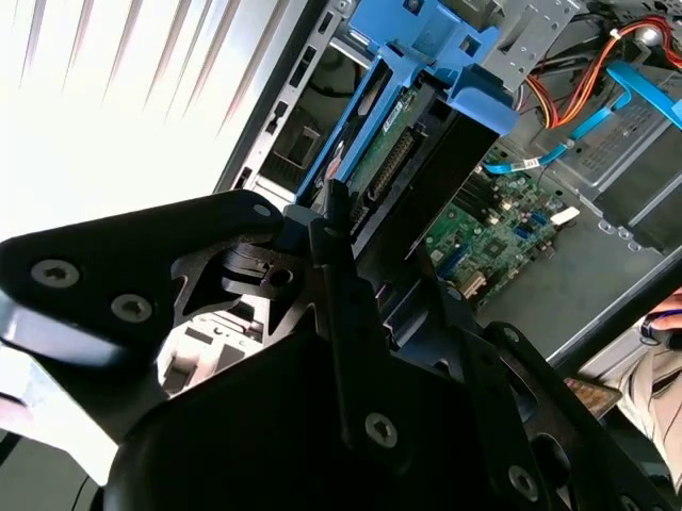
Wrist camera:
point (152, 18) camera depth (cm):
40.0
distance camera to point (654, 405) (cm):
60.5
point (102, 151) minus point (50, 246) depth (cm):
39.6
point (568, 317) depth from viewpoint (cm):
42.5
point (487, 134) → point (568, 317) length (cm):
37.2
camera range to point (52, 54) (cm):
41.7
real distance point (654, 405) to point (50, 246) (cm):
76.9
